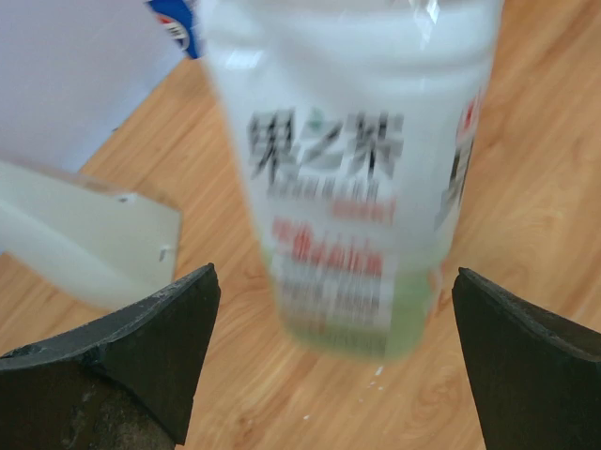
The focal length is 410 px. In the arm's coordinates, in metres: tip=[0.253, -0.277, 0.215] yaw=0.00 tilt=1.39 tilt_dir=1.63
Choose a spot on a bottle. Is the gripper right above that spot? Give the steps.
Bottle: at (350, 77)
Going straight down, the gripper lands at: (336, 276)
Gap right in the picture ≈ 0.029 m
Gap up in the picture ≈ 0.015 m
Picture right, in the arm's axes = (cos(yaw), sin(yaw)) = (cos(0.00), sin(0.00)) = (1.000, 0.000)
Picture up, in the arm's axes = (-sin(yaw), cos(yaw)) = (0.000, 1.000)
Move = gap right · picture right + gap up · picture up = 0.029 · (1.000, 0.000) + 0.015 · (0.000, 1.000) = (0.029, 0.015) m
Goal = tip + move = (0.253, -0.277) + (0.029, 0.015) = (0.282, -0.262) m
Distance to move = √(0.029² + 0.015²) = 0.033 m
Lined up (within 0.02 m)? 0.033 ≥ 0.02, so no
